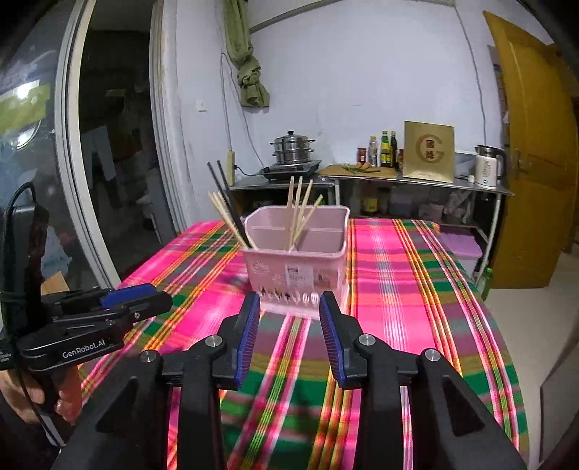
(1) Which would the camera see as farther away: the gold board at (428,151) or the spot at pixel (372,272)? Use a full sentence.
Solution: Between the gold board at (428,151) and the spot at pixel (372,272), the more distant from the lens is the gold board at (428,151).
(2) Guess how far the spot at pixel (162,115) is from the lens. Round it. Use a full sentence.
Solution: The spot at pixel (162,115) lies at roughly 99 cm from the camera.
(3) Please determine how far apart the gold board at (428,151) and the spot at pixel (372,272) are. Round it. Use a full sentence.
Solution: Measured in 3D, the distance from the gold board at (428,151) to the spot at pixel (372,272) is 92 cm.
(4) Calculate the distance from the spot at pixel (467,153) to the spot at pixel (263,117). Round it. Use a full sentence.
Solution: The estimated distance from the spot at pixel (263,117) to the spot at pixel (467,153) is 152 cm.
